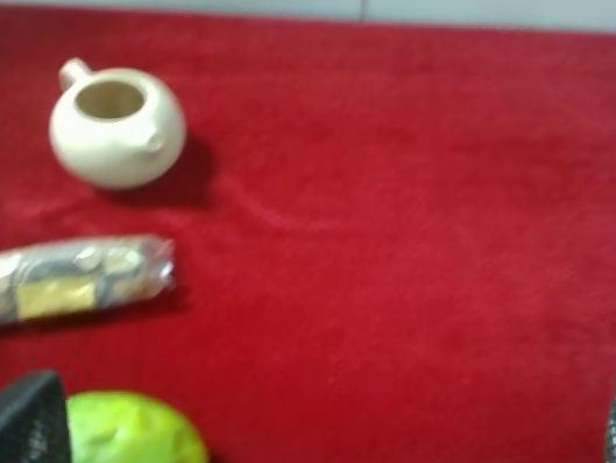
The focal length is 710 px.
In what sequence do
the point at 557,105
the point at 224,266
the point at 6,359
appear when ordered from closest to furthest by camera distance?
the point at 6,359 < the point at 224,266 < the point at 557,105

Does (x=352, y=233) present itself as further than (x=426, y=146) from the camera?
No

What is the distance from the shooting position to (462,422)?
402mm

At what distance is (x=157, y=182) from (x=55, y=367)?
0.155 m

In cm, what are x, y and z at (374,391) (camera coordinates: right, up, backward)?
(3.9, -9.3, -41.3)

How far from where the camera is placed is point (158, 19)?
647 millimetres

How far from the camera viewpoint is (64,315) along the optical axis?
0.444 metres

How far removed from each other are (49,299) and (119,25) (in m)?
0.308

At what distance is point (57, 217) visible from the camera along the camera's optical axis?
49.4 cm

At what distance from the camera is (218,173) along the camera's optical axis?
52.5 cm

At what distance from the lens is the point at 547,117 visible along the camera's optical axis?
1.874ft

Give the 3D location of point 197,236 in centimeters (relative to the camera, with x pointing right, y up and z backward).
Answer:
(-7.6, -0.3, -48.6)

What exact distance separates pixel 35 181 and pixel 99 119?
64mm

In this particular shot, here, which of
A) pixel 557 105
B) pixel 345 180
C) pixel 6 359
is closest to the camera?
pixel 6 359

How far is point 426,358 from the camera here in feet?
1.403

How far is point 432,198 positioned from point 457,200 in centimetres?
1.8

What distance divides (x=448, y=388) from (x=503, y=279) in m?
0.092

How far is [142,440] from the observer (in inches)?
13.12

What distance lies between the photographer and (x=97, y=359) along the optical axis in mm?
425

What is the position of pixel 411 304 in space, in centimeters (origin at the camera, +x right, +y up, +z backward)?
(6.6, -4.7, -45.2)

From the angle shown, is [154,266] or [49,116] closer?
[154,266]

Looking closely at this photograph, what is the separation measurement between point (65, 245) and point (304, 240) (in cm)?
15.3
